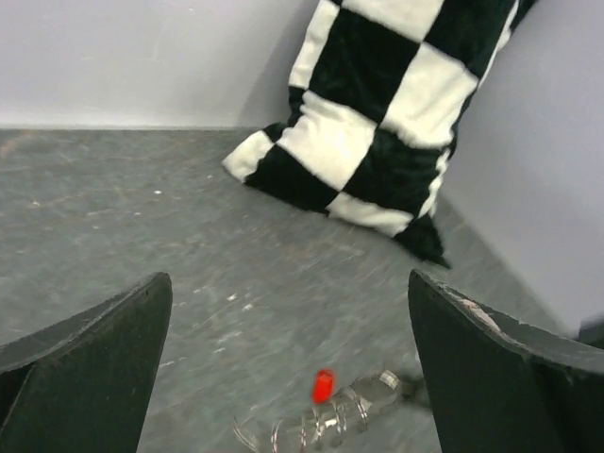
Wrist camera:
### Is the spot at pixel (368,232) located more distant from the camera compared to the spot at pixel (140,318)?
yes

### Which lies at a shorter distance from the camera: the spot at pixel (64,370) or the spot at pixel (256,71)?
the spot at pixel (64,370)

### Could you tell me how far apart the spot at pixel (334,329) and the spot at pixel (140,318) really are, in centimeters?
47.0 cm

### Taking depth into account, what's the distance between the spot at pixel (64,370) and the spot at pixel (256,71), in centimeters?
75.4 cm

### Is the spot at pixel (500,400) farther from the camera than the spot at pixel (204,235), or is it the other way around?
the spot at pixel (204,235)

### Estimate the camera's range to the spot at pixel (334,329). [centimeters]
56.2 cm

